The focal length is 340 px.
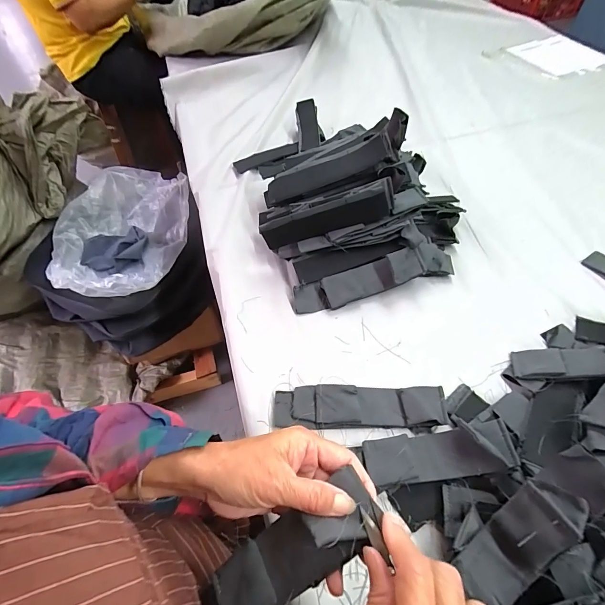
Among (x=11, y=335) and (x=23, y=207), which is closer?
(x=23, y=207)

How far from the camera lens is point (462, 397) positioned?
41.3cm

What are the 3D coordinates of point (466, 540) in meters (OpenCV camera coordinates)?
(0.148, 0.214, 0.305)

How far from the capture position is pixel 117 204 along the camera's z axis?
97.5 centimetres

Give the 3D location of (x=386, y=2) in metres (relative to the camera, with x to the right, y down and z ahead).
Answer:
(0.341, -1.223, 1.377)

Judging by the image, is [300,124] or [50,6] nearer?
[300,124]

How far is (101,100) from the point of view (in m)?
1.302

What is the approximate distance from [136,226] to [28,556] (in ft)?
3.050

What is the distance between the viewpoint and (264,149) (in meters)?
0.755

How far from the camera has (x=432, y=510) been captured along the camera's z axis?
343mm

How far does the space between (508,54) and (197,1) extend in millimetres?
1021

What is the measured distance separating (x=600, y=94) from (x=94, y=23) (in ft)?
4.965

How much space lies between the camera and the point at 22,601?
0.144 meters

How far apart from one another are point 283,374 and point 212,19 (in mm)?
1109

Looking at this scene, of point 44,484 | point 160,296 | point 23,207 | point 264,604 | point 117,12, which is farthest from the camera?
point 117,12

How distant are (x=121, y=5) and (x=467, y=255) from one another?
1.386 meters

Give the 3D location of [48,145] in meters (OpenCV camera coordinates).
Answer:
(-0.731, -0.452, 0.972)

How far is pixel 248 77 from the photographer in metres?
0.962

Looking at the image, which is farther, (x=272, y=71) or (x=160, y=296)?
(x=272, y=71)

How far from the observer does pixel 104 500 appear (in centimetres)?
20.8

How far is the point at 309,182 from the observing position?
511 millimetres

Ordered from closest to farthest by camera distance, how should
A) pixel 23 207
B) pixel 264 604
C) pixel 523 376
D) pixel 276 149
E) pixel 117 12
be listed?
1. pixel 264 604
2. pixel 523 376
3. pixel 276 149
4. pixel 23 207
5. pixel 117 12

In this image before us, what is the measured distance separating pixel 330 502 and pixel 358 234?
36.2 cm
